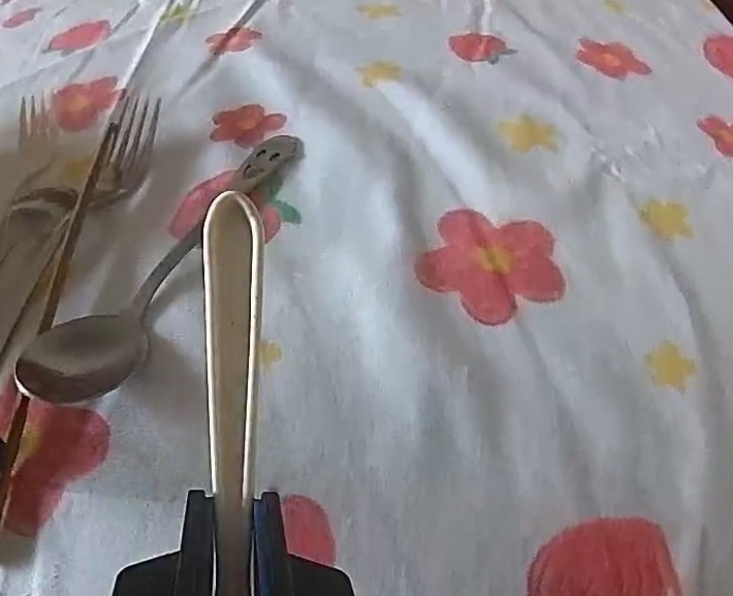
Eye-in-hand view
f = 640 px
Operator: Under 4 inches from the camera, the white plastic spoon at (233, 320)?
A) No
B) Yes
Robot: A
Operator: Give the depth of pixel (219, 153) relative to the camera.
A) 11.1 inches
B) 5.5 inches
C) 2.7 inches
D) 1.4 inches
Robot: A
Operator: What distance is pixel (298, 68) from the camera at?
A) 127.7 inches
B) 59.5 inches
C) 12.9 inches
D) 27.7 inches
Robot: C
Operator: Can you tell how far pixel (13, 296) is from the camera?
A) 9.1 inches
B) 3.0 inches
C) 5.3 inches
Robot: A
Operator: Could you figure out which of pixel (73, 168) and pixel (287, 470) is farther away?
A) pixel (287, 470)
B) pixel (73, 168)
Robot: B
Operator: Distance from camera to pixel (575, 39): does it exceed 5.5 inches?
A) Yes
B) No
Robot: A
